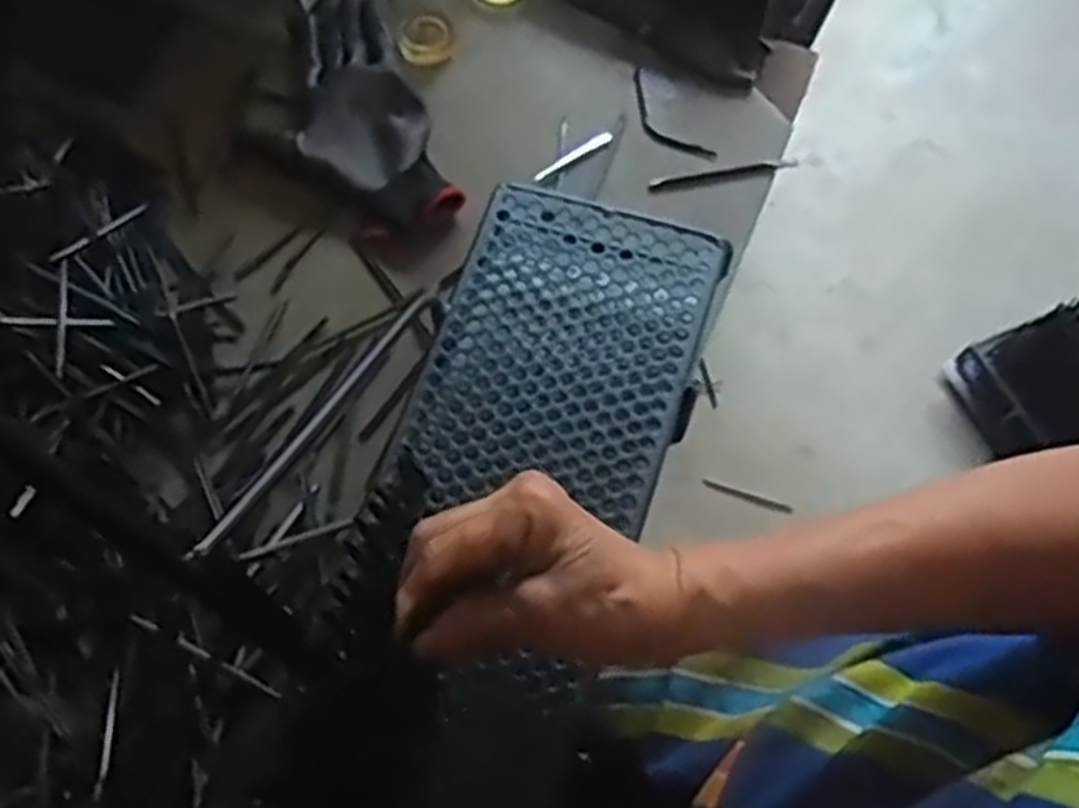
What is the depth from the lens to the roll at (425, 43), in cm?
75.3
